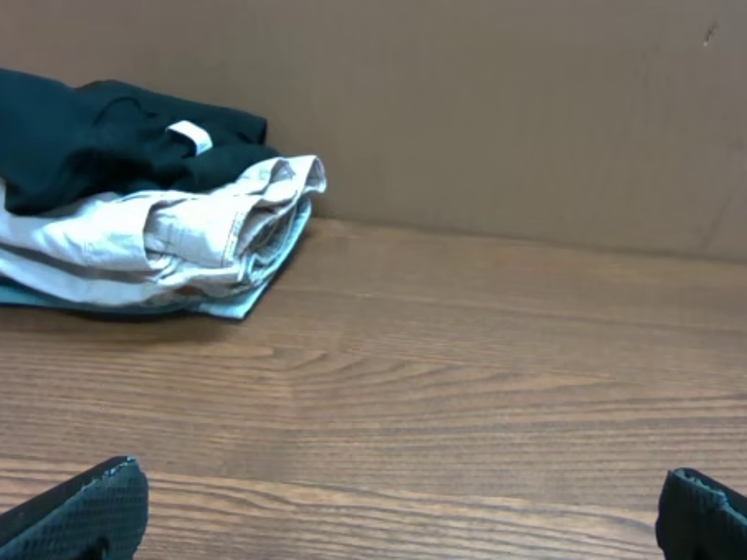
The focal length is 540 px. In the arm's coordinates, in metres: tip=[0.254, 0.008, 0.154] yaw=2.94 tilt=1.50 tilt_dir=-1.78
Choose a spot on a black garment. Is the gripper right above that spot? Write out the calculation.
Black garment: at (76, 142)
Going straight down, the gripper lands: below the picture
Error right in the picture: about -0.219 m
Error up in the picture: about 0.295 m
Picture right, in the arm's axes = (cos(yaw), sin(yaw)) = (cos(2.94), sin(2.94)) = (-0.980, 0.200)
Picture up, in the arm's axes = (-sin(yaw), cos(yaw)) = (-0.200, -0.980)
Move = error right * picture right + error up * picture up = -0.219 * (-0.980, 0.200) + 0.295 * (-0.200, -0.980) = (0.156, -0.333) m
New position = tip + move = (0.254, 0.008) + (0.156, -0.333) = (0.410, -0.325) m
Length of the move = sqrt(0.156^2 + (-0.333)^2) = 0.368 m
Lined up (within 0.02 m)? 0.368 >= 0.02, so no
